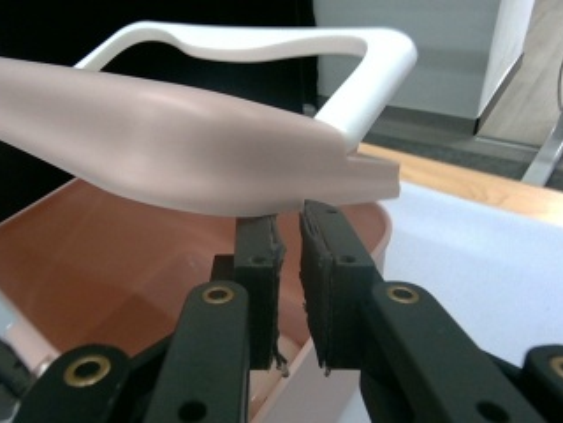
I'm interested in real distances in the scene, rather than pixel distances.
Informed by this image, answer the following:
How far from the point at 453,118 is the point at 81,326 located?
5.686 ft

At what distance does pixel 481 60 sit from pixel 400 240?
1.465 meters

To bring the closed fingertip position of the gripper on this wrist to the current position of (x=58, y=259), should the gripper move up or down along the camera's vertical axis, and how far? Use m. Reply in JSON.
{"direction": "down", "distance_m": 0.030}

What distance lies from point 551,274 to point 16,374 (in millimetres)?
369

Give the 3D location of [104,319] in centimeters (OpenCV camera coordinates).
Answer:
(-15.1, 9.3, 31.7)

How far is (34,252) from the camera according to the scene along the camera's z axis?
0.838ft

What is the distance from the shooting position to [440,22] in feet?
4.907

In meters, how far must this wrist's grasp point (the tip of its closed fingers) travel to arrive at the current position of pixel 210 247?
0.269

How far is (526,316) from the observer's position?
29.0 cm

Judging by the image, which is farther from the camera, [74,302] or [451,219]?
[451,219]

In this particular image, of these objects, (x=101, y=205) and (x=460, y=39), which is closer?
(x=101, y=205)

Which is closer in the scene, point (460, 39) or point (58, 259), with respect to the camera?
point (58, 259)

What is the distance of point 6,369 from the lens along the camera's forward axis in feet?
0.566

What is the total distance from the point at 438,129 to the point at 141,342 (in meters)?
1.720

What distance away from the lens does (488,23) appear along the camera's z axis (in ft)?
4.703

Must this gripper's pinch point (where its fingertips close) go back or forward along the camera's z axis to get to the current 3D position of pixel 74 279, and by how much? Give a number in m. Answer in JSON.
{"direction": "forward", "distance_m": 0.176}

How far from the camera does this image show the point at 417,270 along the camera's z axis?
333mm

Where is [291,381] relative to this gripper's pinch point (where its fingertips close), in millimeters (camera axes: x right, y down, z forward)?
(3, 57, 31)

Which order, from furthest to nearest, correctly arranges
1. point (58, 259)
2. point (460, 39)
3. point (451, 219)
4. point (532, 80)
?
point (532, 80) > point (460, 39) > point (451, 219) > point (58, 259)

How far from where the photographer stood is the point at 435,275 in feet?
1.071

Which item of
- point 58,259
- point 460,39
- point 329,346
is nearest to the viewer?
point 329,346

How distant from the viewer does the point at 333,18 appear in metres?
1.677

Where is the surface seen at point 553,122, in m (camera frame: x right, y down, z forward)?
(1.141, -0.375, 1.684)

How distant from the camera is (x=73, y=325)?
293mm

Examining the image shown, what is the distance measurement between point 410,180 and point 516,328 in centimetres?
21.8

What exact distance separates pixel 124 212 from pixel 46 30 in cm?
53.1

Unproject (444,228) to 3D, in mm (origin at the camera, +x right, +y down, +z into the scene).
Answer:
(151, 16, 368)
